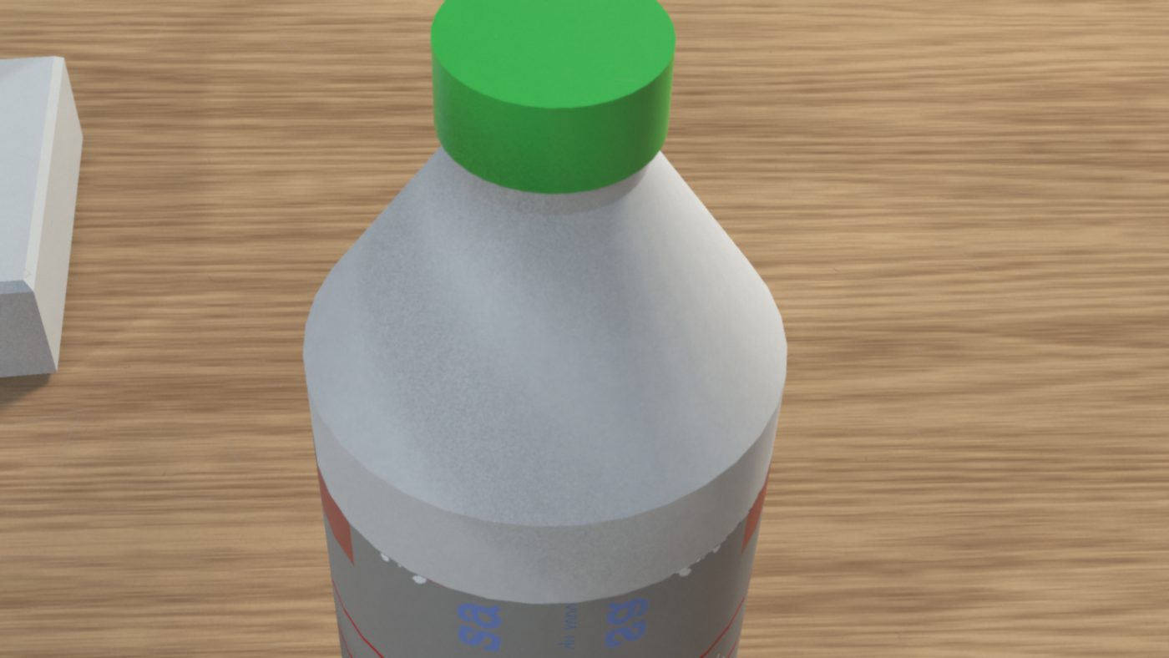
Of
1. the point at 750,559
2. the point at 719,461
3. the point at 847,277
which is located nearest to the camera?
the point at 719,461

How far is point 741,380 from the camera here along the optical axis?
21.9cm

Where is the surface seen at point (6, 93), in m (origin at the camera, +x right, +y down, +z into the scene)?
(-0.149, -0.060, 0.414)

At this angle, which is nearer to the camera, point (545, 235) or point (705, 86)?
point (545, 235)

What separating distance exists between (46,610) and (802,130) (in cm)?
24.6

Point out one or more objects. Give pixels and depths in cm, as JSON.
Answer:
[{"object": "bottle", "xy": [544, 365], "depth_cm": 20.4}]

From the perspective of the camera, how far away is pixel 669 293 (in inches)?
8.23

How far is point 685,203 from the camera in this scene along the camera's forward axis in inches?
8.48

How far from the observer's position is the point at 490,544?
0.213 metres

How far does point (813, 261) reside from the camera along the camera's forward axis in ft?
1.395

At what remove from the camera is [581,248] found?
20.2 cm

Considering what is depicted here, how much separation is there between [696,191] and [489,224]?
24.7cm

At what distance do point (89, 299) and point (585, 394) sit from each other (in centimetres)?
23.7

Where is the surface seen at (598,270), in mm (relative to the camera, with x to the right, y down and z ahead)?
(2, -7, 203)

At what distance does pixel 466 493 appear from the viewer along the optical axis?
209 millimetres

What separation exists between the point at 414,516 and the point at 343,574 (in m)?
0.035

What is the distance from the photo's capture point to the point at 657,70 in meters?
0.192
